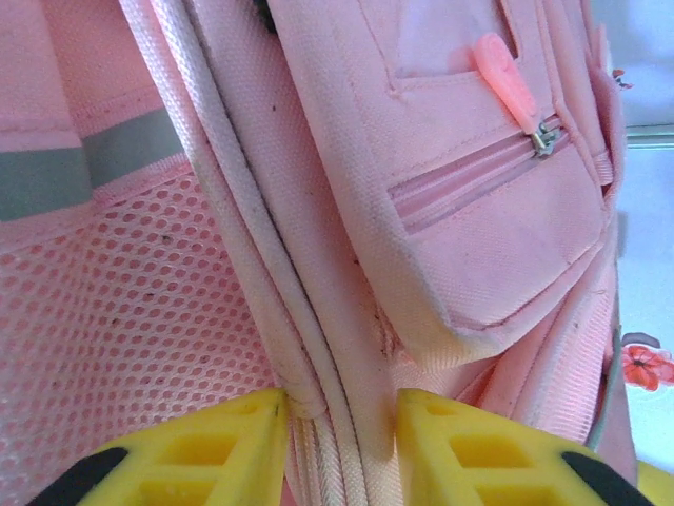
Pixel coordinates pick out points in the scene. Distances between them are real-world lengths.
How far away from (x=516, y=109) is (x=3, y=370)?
15.5 cm

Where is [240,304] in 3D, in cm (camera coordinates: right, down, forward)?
(-2.6, 1.4, 11.0)

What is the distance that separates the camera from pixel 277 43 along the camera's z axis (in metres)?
0.081

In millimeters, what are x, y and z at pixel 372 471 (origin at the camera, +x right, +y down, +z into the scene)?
(8, 51, 96)

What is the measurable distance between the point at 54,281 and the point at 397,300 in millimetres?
72

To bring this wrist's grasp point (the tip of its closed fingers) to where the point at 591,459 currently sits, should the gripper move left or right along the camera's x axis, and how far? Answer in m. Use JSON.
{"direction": "right", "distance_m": 0.037}

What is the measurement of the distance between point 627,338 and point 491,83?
70.5 centimetres

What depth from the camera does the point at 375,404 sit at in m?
0.095

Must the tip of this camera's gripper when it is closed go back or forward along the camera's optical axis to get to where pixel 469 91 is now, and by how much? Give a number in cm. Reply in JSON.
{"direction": "forward", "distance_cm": 2.9}

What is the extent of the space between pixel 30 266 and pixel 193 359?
0.145 ft

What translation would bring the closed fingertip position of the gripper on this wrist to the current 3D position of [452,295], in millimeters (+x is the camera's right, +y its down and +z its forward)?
(26, -20, 1)

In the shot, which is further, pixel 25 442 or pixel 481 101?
pixel 481 101

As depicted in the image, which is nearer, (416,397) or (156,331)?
(416,397)

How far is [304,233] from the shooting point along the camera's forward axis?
86 mm

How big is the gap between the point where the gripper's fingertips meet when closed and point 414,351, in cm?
1.8

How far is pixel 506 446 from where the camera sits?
6.9cm

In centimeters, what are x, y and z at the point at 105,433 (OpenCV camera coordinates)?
(-5.3, 4.2, 9.5)

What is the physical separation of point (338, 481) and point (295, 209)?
63mm

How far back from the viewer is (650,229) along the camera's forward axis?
66.4cm

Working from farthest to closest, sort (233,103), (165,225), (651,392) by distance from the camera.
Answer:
(651,392)
(165,225)
(233,103)

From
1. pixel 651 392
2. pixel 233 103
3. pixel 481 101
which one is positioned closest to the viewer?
pixel 233 103

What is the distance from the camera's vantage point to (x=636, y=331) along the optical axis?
0.659 metres

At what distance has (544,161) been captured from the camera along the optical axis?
151 millimetres

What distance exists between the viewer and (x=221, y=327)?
11.0 centimetres

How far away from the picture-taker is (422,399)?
83mm

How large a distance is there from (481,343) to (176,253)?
77mm
